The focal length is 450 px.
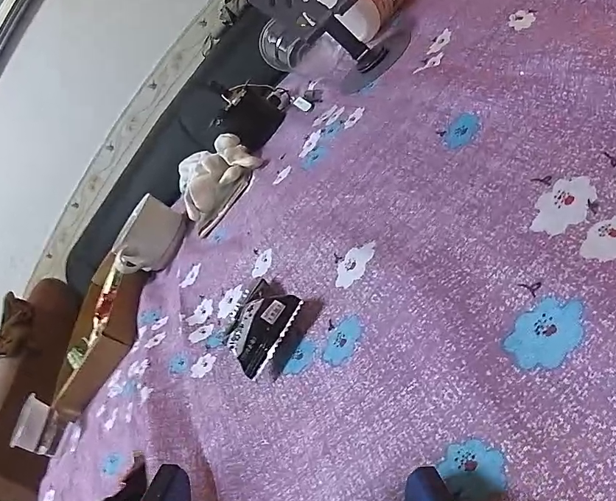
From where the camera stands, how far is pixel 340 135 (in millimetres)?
330

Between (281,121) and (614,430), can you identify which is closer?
(614,430)

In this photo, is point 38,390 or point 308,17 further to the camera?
point 38,390

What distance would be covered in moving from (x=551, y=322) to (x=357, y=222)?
0.132 metres

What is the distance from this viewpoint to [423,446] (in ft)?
0.420

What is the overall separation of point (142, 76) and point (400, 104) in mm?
1546

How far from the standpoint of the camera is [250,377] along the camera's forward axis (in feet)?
0.689

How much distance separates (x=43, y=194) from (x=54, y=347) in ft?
2.154

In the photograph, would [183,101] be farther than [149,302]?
Yes

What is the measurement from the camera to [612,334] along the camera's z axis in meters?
0.101

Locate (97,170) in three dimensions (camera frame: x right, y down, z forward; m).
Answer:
(-0.837, -0.361, 1.693)

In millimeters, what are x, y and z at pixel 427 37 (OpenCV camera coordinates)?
(90, -169, 316)

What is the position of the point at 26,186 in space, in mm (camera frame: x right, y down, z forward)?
(-1176, -339, 1658)

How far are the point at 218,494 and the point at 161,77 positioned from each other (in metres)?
1.655

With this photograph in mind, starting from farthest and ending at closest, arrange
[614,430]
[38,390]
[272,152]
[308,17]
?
1. [38,390]
2. [272,152]
3. [308,17]
4. [614,430]

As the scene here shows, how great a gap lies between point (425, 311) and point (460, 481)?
6.7cm

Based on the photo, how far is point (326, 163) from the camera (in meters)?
0.314

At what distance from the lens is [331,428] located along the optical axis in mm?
163

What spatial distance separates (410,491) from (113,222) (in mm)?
1654

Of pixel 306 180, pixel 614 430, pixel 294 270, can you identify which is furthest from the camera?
pixel 306 180

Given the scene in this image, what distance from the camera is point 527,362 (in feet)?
0.386

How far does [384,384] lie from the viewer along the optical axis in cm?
15.7

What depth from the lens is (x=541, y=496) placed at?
90 mm
